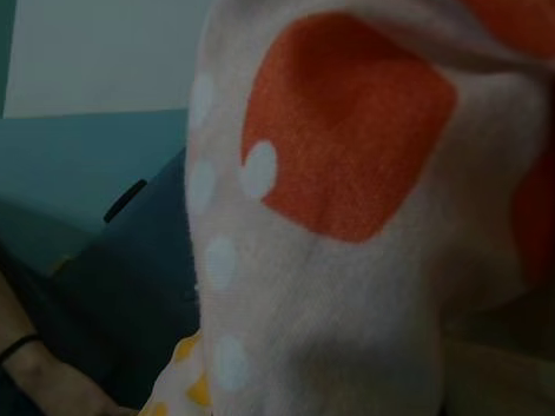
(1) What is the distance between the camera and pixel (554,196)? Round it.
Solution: Approximately 6 centimetres.
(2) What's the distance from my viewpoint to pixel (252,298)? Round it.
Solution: Looks like 6 centimetres.
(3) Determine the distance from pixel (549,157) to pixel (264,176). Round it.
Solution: Close to 4 centimetres.
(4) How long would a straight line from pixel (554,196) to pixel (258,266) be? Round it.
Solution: Roughly 4 centimetres.
